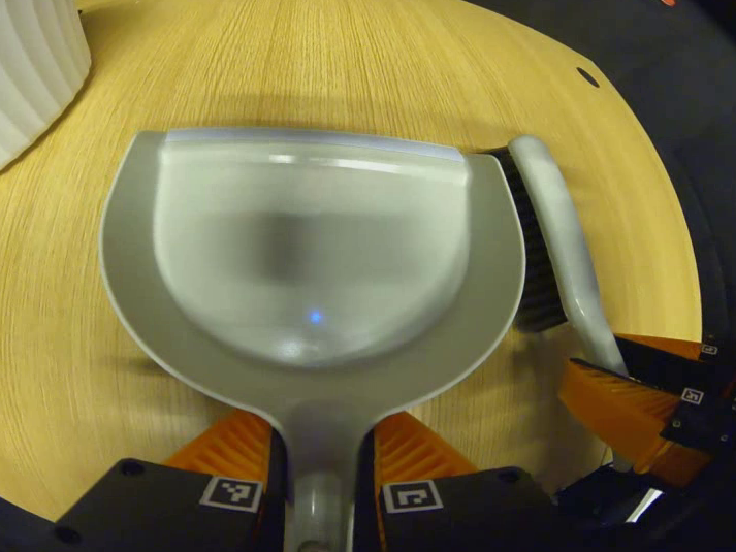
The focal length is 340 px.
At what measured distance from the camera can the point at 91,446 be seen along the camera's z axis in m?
0.119

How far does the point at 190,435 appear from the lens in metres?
0.140

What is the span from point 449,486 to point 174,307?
141 millimetres

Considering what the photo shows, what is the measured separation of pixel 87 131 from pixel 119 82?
2.36 inches

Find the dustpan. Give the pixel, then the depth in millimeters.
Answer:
[309, 258], 163 millimeters

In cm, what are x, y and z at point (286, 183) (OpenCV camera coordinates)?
(-4.2, -5.6, 16.3)

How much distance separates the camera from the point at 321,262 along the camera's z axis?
165mm

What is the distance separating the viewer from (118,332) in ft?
0.459

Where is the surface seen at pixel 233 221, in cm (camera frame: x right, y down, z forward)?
(-6.8, -3.2, 15.5)

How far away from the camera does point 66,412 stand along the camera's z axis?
118mm

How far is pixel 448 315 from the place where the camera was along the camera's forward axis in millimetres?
168

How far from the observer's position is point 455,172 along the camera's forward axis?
184mm

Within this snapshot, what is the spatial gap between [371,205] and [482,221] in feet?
0.212

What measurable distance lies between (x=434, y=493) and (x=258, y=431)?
0.218 feet

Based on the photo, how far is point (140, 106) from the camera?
6.49 inches
